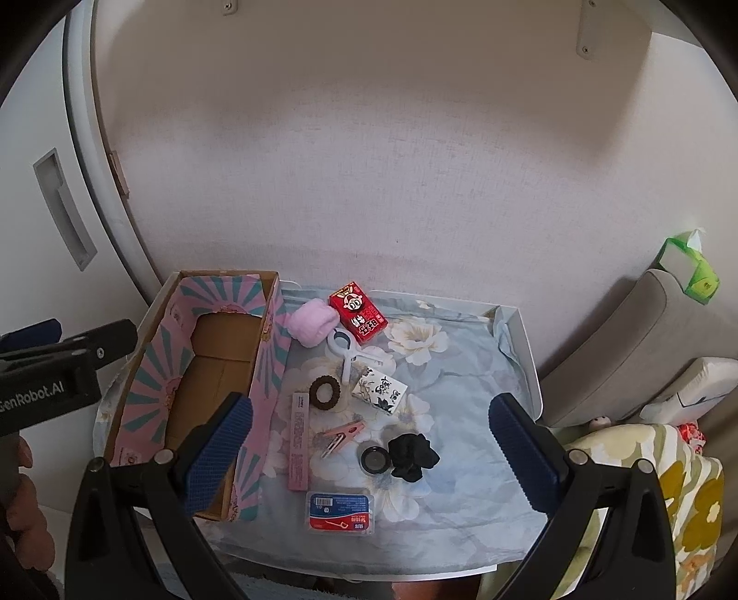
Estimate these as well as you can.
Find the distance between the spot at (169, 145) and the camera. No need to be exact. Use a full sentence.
Seen from the camera, the spot at (169, 145) lies at a depth of 256 mm.
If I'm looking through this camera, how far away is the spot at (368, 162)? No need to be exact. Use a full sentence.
The spot at (368, 162) is at a depth of 301 mm.
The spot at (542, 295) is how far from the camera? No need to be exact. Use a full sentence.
From the lens, the spot at (542, 295) is about 455 mm away.
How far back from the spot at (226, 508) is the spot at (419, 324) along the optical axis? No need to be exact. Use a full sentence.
The camera's distance to the spot at (419, 324) is greater than its distance to the spot at (226, 508) by 267 mm.
